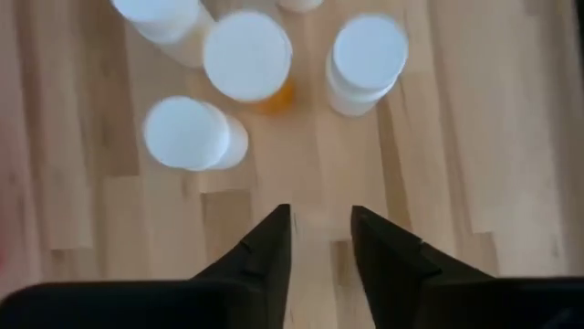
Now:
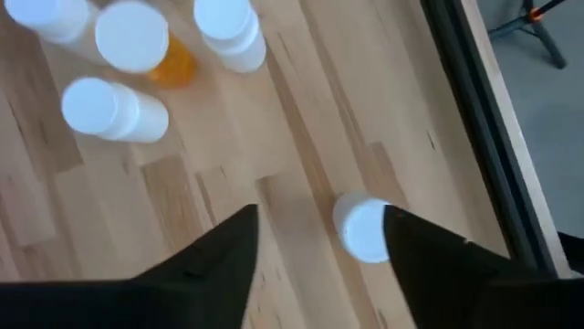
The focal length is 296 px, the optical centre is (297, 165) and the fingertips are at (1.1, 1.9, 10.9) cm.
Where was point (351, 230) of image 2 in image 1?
out of view
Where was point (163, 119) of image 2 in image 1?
[243, 147]
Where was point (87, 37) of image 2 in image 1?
[189, 42]
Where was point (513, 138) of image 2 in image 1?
out of view
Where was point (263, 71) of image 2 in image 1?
[369, 117]
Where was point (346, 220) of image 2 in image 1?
out of view
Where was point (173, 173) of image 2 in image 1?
[238, 209]
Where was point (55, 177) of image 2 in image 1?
[104, 182]
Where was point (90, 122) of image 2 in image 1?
[174, 153]
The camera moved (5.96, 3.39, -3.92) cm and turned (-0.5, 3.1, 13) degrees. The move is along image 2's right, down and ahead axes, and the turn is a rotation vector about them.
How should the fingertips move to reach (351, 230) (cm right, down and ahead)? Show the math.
In image 1: out of view, so can't triangulate
Depth ≈ 17.9 cm
Right of the camera = (x - centre x) * depth / focal length = (351 - 297) * 17.9 / 296 = 3.3 cm
Down from the camera = (y - centre y) * depth / focal length = (230 - 165) * 17.9 / 296 = 3.9 cm
From the fingertips = (right, down, depth) - fingertips = (3.3, 3.9, 17.9) - (1.1, 1.9, 10.9) = (2.2, 2.0, 7.0) cm
Is that point where the fingertips would close? no
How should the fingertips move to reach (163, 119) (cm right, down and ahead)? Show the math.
In image 1: (243, 147)
Lens distortion: small
With the camera's turn undone = (243, 147) rotated by (0.5, -3.1, -13) degrees = (223, 159)
Disparity in x = 223 - 163 = 60 px
Pixels from centre = 223 - 297 = -74 px
Depth = (focal length * move right - pixels from centre * move ahead) / disparity = (296 * 5.96 - (-74) * (-3.92)) / 60 = (1764.16 - 290.08) / 60 = 1474.08 / 60 = 24.6 cm
Right of the camera = (x - centre x) * depth / focal length = (163 - 297) * 24.6 / 296 = -11.1 cm
Down from the camera = (y - centre y) * depth / focal length = (119 - 165) * 24.6 / 296 = -3.8 cm
From the fingertips = (right, down, depth) - fingertips = (-11.1, -3.8, 24.6) - (1.1, 1.9, 10.9) = (-12.2, -5.7, 13.7) cm
Is that point where the fingertips would close? no
